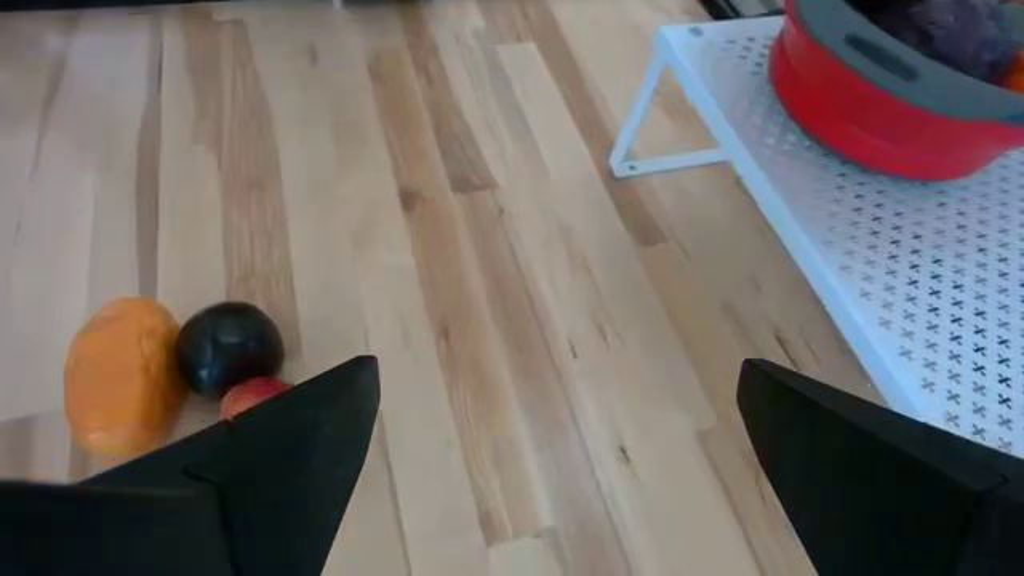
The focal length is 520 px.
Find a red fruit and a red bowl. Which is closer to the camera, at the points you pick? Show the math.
Red fruit: pixel (244, 391), depth ≈ 28.8 cm
Red bowl: pixel (904, 141), depth ≈ 25.9 cm
Compare the depths: 25.9 < 28.8
Closer: red bowl
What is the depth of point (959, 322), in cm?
25.2
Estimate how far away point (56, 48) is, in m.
0.47
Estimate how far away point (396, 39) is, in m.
0.52
